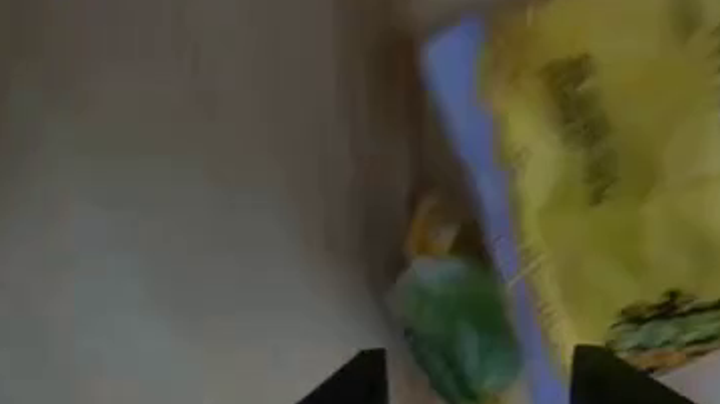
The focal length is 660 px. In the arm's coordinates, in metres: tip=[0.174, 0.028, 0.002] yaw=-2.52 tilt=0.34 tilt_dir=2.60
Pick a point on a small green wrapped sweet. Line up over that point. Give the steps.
Small green wrapped sweet: pixel (459, 332)
Where the gripper would land: (460, 359)
Offset right in the picture: about 0.000 m
Offset up in the picture: about 0.005 m
Picture right, in the arm's axes = (cos(yaw), sin(yaw)) = (cos(-2.52), sin(-2.52)) = (-0.813, -0.582)
Picture up, in the arm's axes = (-sin(yaw), cos(yaw)) = (0.582, -0.813)
Move = offset right * picture right + offset up * picture up = 0.000 * (-0.813, -0.582) + 0.005 * (0.582, -0.813) = (0.003, -0.004) m
New position = tip + move = (0.174, 0.028) + (0.003, -0.004) = (0.177, 0.024) m
Distance to move = sqrt(0.003^2 + (-0.004)^2) = 0.005 m
Lined up before the move (within 0.02 m)? 0.005 < 0.02, so yes
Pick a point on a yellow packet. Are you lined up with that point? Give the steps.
Yellow packet: pixel (698, 137)
Where the gripper would land: (460, 359)
Offset right in the picture: about 0.033 m
Offset up in the picture: about 0.038 m
Picture right, in the arm's axes = (cos(yaw), sin(yaw)) = (cos(-2.52), sin(-2.52)) = (-0.813, -0.582)
Picture up, in the arm's axes = (-sin(yaw), cos(yaw)) = (0.582, -0.813)
Move = offset right * picture right + offset up * picture up = 0.033 * (-0.813, -0.582) + 0.038 * (0.582, -0.813) = (-0.005, -0.050) m
New position = tip + move = (0.174, 0.028) + (-0.005, -0.050) = (0.169, -0.022) m
Distance to move = sqrt((-0.005)^2 + (-0.050)^2) = 0.050 m
Lined up (within 0.02 m)? 0.050 >= 0.02, so no
